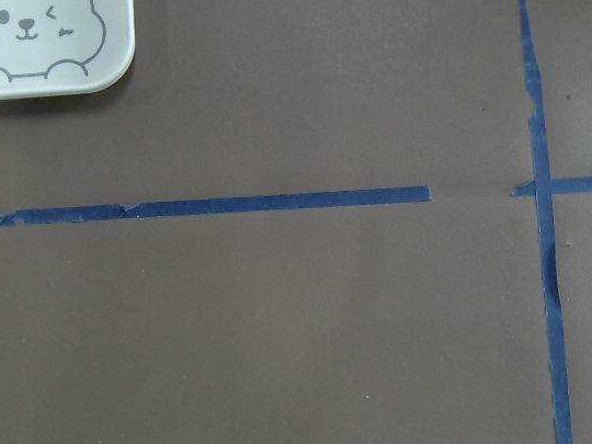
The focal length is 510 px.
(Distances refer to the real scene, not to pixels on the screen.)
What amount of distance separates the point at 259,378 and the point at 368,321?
77mm

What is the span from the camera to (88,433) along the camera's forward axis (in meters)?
0.31

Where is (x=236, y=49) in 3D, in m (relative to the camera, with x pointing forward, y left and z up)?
(0.330, 0.039, 0.113)

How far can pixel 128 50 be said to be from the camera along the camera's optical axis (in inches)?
12.71

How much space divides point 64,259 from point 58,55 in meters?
0.13

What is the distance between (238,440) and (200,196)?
0.15 meters

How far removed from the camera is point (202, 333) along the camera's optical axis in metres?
0.32

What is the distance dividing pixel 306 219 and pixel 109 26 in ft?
0.59

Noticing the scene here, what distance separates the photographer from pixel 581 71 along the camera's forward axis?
0.33 meters

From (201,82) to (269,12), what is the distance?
2.54 inches

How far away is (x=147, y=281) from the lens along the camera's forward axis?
0.32 metres

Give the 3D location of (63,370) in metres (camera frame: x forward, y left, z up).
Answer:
(0.314, 0.147, -0.093)

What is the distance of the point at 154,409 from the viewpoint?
0.31 metres

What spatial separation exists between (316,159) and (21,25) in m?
0.21

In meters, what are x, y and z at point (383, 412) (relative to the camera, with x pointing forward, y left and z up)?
(0.317, -0.054, -0.118)

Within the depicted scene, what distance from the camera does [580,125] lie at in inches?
13.06

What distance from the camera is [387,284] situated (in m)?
0.32

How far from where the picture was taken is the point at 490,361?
320mm
